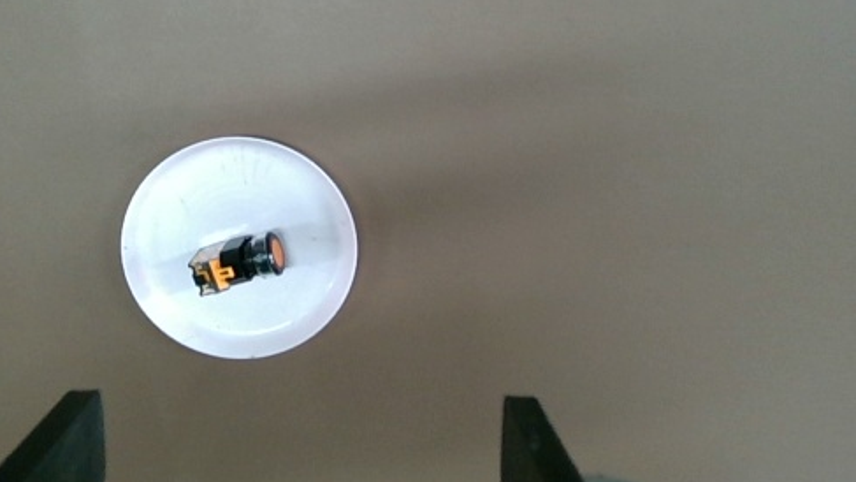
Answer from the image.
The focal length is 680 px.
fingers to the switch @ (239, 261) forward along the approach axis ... 351 mm.
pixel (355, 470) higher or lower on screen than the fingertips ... Lower.
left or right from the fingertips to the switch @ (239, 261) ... Left.
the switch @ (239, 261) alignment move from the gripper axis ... Left: 73 mm, down: 54 mm.
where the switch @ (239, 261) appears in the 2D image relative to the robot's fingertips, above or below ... Above.
